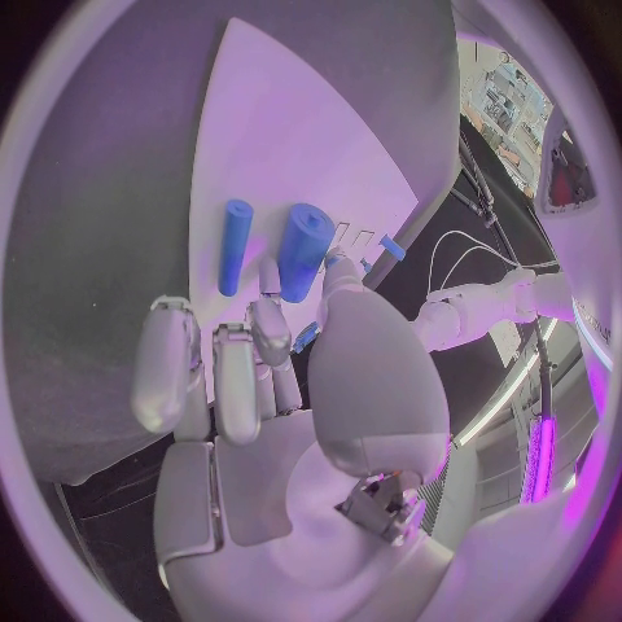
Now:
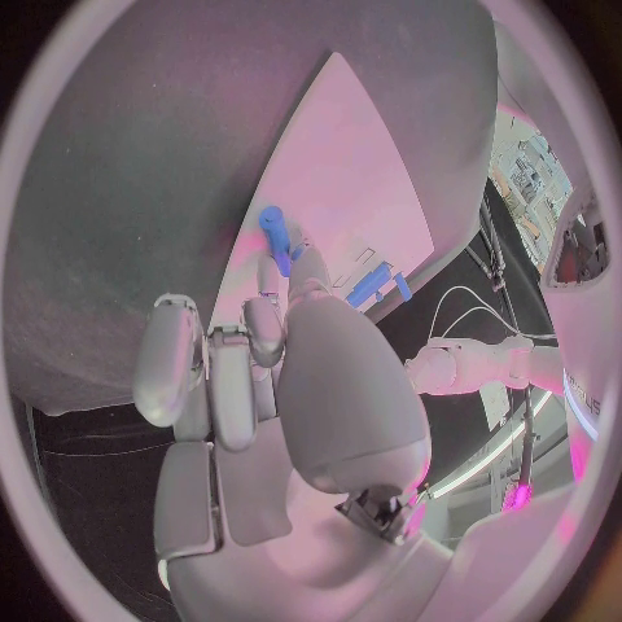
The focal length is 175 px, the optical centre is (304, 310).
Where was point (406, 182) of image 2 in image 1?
[368, 137]
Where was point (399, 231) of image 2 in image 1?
[374, 193]
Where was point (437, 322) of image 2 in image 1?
[433, 273]
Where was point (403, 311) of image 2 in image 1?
[398, 271]
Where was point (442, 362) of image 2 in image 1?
[444, 316]
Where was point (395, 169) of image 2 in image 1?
[351, 125]
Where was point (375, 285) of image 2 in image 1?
[360, 257]
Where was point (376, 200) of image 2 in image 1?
[337, 167]
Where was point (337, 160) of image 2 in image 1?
[273, 138]
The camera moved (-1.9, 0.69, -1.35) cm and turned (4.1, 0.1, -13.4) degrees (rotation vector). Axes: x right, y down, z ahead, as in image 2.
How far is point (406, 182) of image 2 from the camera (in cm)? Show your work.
In image 1: (368, 137)
Lens distortion: too large to triangulate
Depth: about 12.1 cm
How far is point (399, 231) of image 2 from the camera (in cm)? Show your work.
In image 1: (374, 193)
Lens distortion: too large to triangulate
Depth: about 18.2 cm
